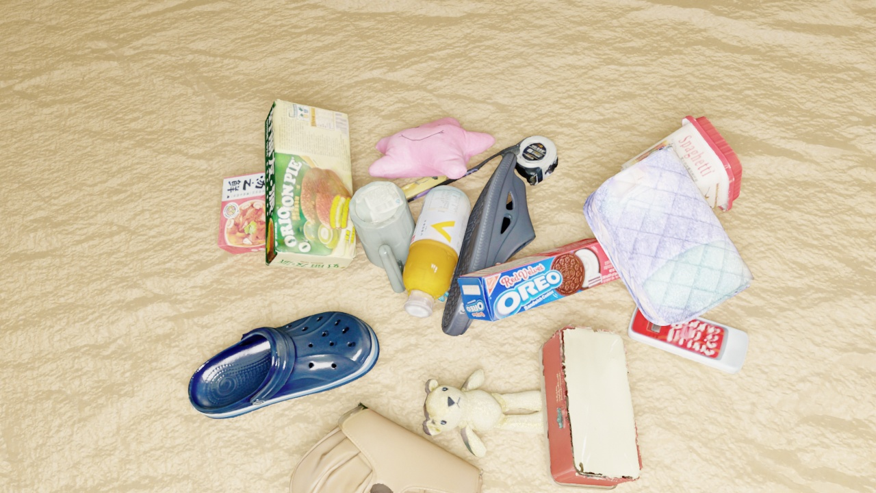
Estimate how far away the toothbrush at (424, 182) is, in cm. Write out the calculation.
Edges: (405, 194), (518, 145)
Real size parallel to the image plane ≈ 18.3 cm
Apparent size = √((518 − 405)² + (194 − 145)²) = 123 px
Focal length ≈ 630 px
Distance = focal length × real size / apparent size = 630 × 18.3 / 123 = 93.7 cm
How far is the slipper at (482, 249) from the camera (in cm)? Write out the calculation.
Edges: (524, 182), (441, 328)
Real size parallel to the image plane ≈ 22.4 cm
Apparent size = √((524 − 441)² + (328 − 182)²) = 168 px
Distance = focal length × real size / apparent size = 630 × 22.4 / 168 = 84.0 cm
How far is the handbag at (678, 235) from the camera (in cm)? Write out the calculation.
Edges: (621, 171), (708, 311)
Real size parallel to the image plane ≈ 19.8 cm
Apparent size = √((708 − 621)² + (311 − 171)²) = 165 px
Distance = focal length × real size / apparent size = 630 × 19.8 / 165 = 75.6 cm
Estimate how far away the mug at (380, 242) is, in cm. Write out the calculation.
Edges: (361, 186), (403, 292)
Real size parallel to the image plane ≈ 15.5 cm
Apparent size = √((403 − 361)² + (292 − 186)²) = 114 px
Distance = focal length × real size / apparent size = 630 × 15.5 / 114 = 85.7 cm
